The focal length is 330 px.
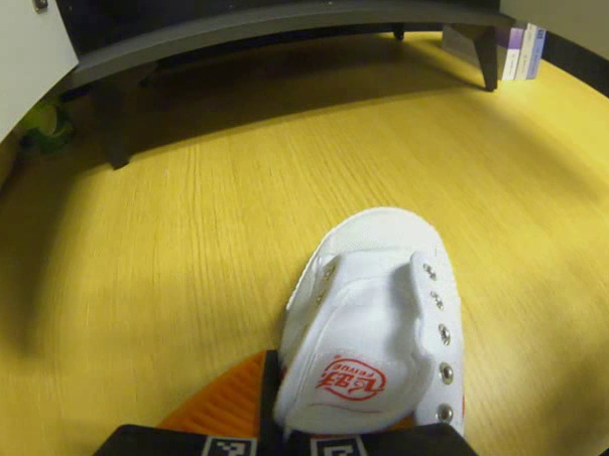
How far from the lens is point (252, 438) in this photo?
74mm

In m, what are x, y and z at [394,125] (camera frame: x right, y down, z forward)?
(0.090, -0.113, 0.293)

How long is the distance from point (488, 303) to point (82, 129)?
49.2cm

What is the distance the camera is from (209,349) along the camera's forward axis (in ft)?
0.561

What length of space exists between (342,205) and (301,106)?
16.0 cm

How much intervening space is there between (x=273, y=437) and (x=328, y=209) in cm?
17.9

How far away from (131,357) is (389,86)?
0.397m

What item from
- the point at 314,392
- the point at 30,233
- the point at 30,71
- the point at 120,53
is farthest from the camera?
the point at 30,233

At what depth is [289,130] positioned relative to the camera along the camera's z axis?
0.297 m

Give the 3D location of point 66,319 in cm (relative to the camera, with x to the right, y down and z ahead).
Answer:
(-17.0, 8.0, 17.8)

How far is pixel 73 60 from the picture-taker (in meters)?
0.178

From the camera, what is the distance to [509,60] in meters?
0.329

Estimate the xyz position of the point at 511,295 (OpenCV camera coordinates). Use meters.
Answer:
(0.137, 0.053, 0.177)

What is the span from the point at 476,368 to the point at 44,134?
47.9 centimetres

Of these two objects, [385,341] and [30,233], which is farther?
[30,233]

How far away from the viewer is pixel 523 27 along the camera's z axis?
0.229m

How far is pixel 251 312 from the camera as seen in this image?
0.186 metres

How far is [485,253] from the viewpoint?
0.199 m

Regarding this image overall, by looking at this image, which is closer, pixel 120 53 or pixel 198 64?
pixel 120 53

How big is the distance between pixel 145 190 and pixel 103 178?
0.210ft

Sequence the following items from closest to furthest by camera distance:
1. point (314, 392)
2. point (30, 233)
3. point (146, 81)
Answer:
1. point (314, 392)
2. point (30, 233)
3. point (146, 81)

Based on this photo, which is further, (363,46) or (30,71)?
(363,46)

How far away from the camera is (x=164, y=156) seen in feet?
0.939
